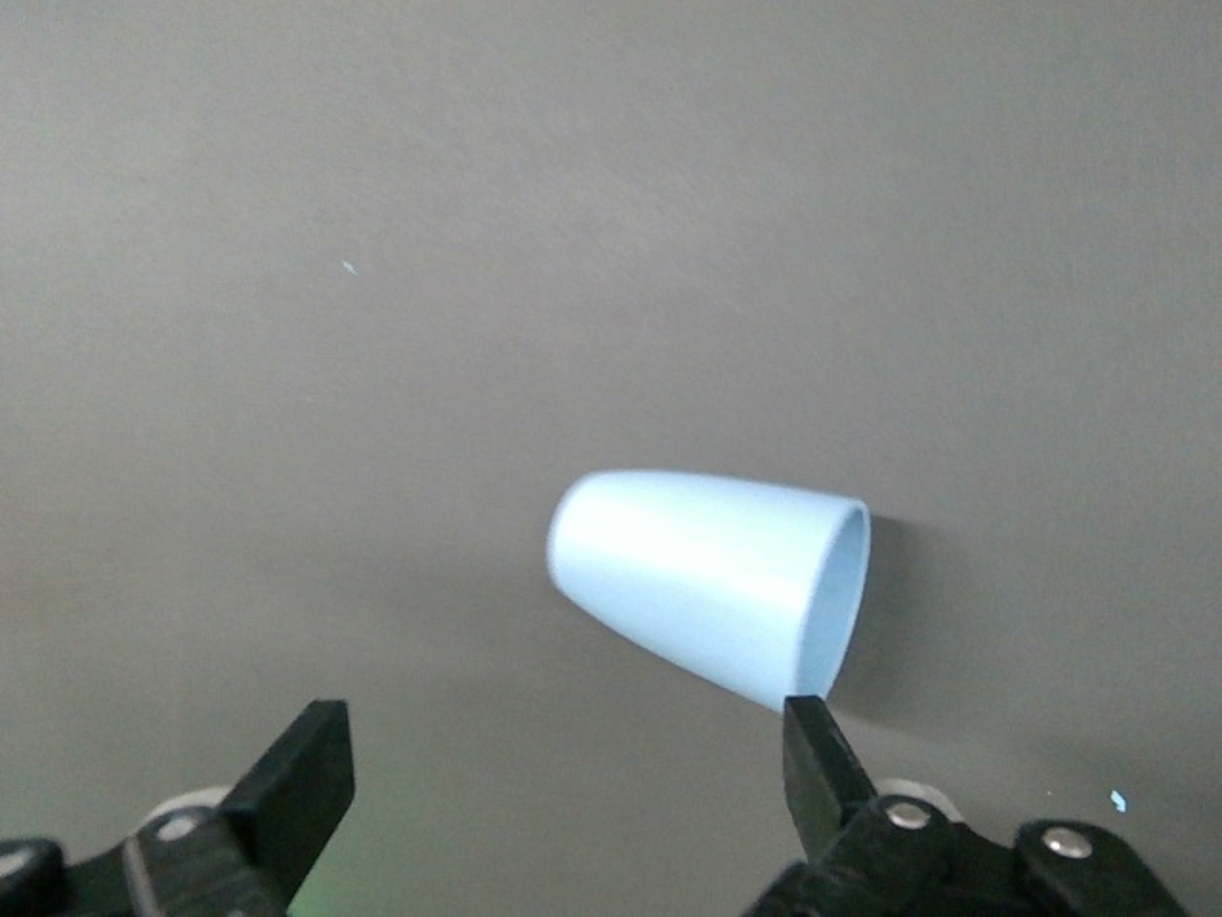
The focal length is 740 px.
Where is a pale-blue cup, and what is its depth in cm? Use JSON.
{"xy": [732, 577], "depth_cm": 23.7}
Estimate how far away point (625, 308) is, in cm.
32.4
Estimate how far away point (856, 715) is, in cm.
28.8
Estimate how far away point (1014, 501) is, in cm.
26.0
